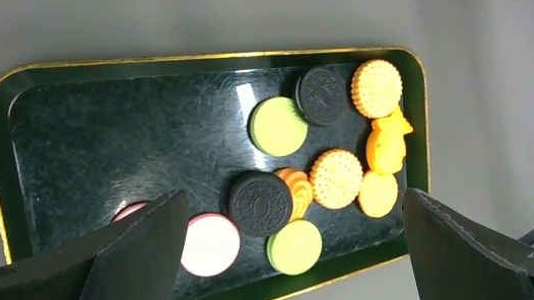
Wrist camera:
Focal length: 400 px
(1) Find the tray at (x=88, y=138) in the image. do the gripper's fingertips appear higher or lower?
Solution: Lower.
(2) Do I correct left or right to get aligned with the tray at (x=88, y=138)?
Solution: Left.
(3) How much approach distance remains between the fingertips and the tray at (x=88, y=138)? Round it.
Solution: 0.08 metres.
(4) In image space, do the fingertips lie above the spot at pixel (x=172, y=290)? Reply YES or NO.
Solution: YES.
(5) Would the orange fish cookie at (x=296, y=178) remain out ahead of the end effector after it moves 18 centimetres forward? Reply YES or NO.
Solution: NO.
